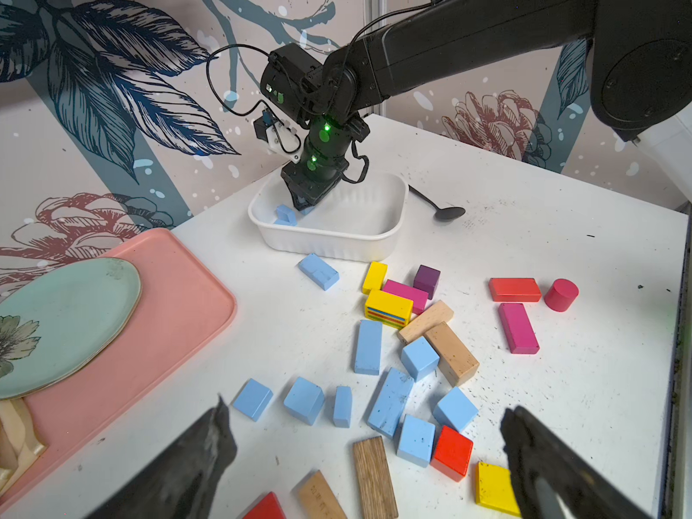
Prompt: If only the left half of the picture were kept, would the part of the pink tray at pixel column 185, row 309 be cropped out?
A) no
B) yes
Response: A) no

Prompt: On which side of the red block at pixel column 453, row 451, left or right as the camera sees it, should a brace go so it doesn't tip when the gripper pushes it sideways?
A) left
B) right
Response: B) right

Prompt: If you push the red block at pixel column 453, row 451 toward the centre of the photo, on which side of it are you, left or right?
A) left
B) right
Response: B) right

